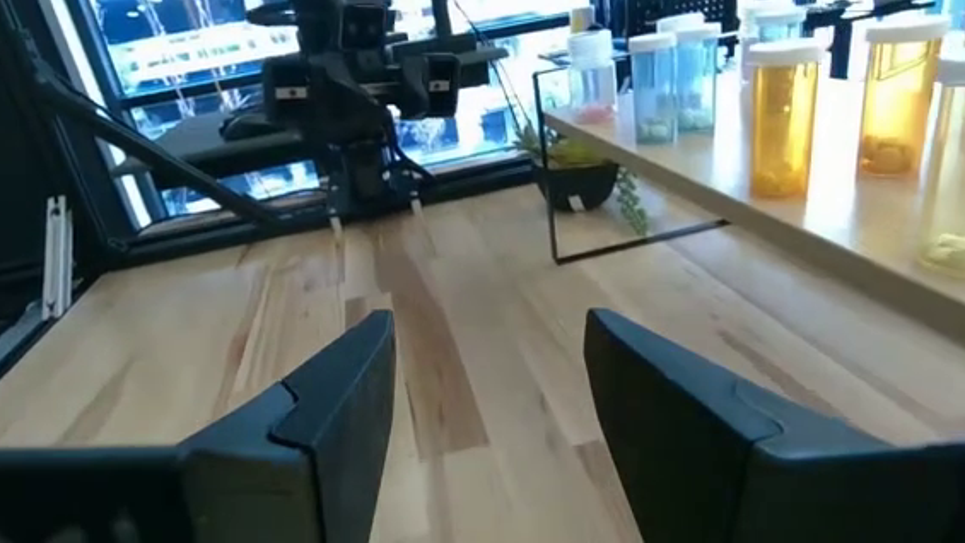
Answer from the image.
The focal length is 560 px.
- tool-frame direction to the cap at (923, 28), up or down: up
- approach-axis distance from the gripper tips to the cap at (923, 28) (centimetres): 12.7
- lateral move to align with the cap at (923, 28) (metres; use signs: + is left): -0.169
